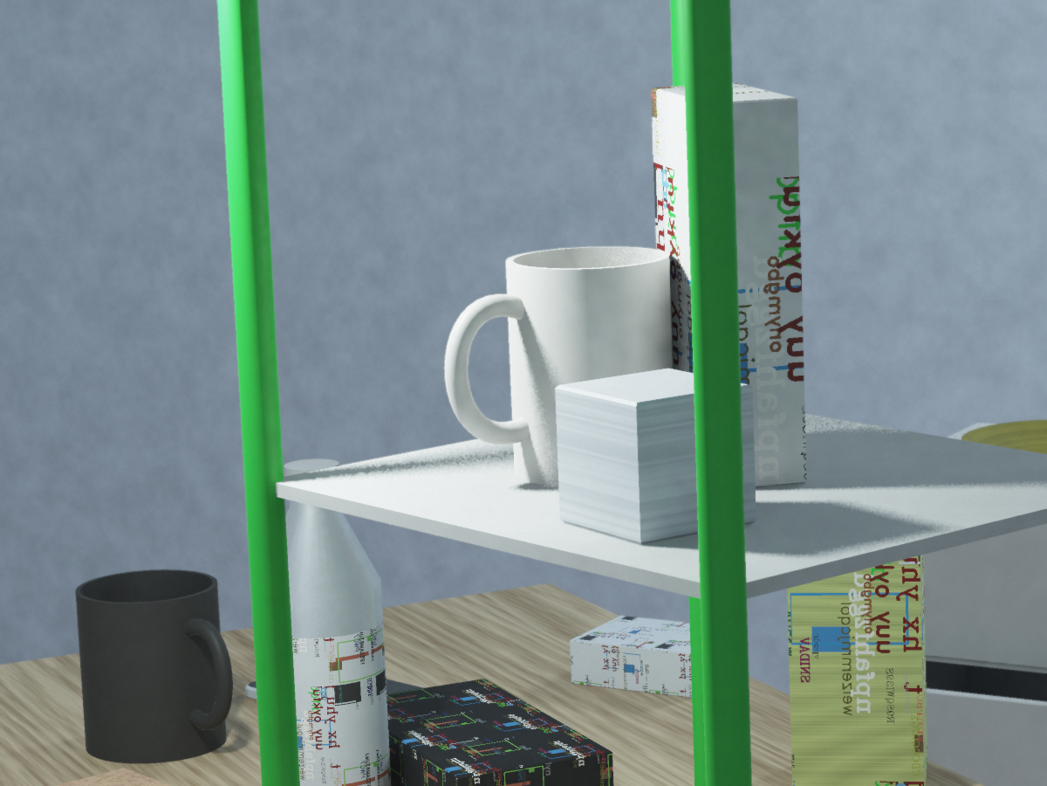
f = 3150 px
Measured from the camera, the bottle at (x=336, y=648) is 1.70 m away.
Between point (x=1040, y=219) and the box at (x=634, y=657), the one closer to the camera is the box at (x=634, y=657).
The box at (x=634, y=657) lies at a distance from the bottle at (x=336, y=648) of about 0.39 m.
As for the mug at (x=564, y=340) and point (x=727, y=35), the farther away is the mug at (x=564, y=340).
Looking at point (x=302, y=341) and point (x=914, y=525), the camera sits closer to point (x=914, y=525).
